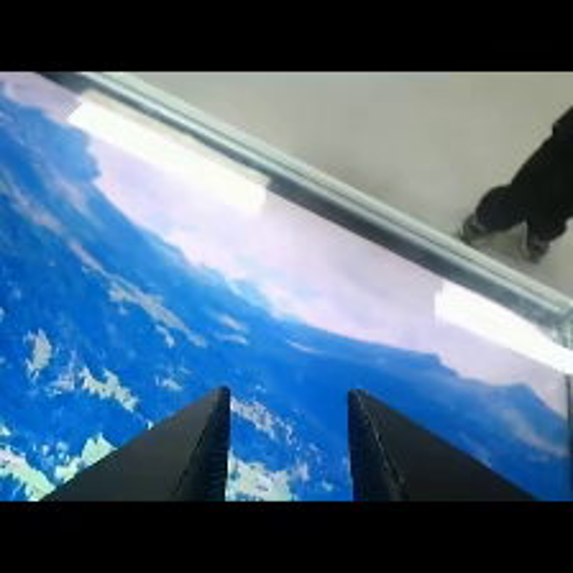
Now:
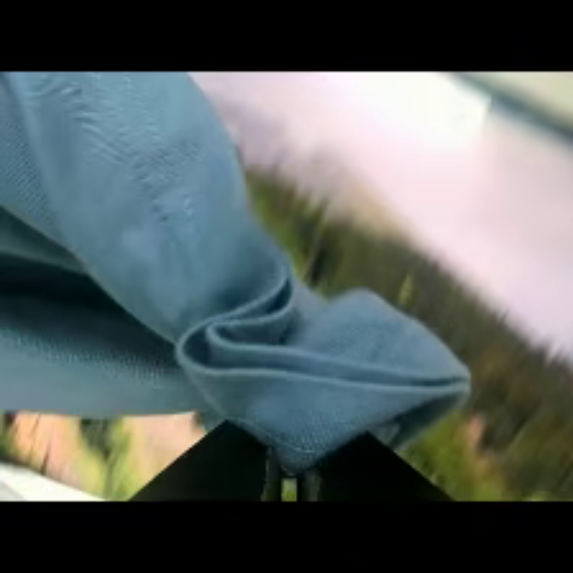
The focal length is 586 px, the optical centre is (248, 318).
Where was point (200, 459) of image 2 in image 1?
on the gripper
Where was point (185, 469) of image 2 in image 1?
on the gripper
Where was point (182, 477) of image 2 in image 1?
on the gripper
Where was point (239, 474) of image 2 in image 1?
on the gripper
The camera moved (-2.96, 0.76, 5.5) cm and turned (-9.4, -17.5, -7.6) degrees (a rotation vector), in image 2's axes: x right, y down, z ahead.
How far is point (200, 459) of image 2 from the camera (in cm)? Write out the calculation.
In image 1: it moves with the camera, so can't triangulate
Estimated depth ≈ 11.7 cm
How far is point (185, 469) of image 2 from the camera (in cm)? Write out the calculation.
In image 1: it moves with the camera, so can't triangulate
Estimated depth ≈ 11.3 cm
